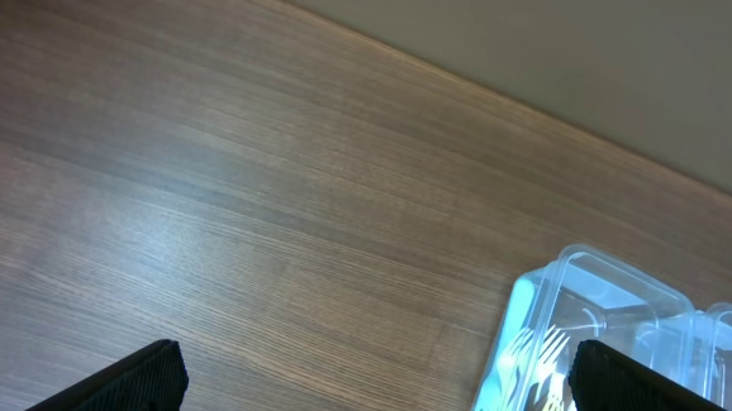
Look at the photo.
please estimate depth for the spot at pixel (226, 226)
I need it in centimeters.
~40.5 cm
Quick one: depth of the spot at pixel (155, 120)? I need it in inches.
~16.9 in
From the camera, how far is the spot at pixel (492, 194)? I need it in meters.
~0.455 m
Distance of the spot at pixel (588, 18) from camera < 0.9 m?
Yes
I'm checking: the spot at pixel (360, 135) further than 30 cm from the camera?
Yes
